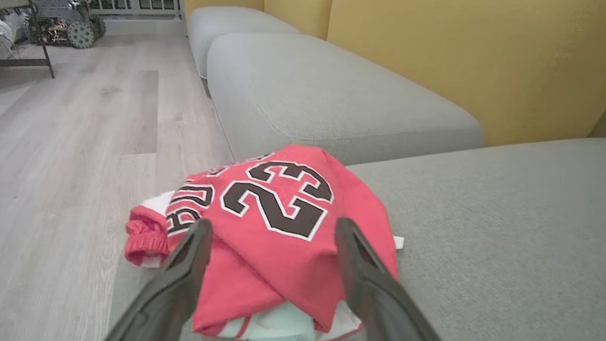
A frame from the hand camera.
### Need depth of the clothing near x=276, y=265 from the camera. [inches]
Approximately 8.0 inches.

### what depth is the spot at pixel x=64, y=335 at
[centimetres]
Approximately 55.3 centimetres.

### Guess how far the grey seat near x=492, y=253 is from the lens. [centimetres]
Approximately 35.6 centimetres.

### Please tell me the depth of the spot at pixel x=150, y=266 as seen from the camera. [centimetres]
Approximately 30.3 centimetres.

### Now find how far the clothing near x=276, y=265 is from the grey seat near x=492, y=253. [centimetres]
Approximately 27.4 centimetres.

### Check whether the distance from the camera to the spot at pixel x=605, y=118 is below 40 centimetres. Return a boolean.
False

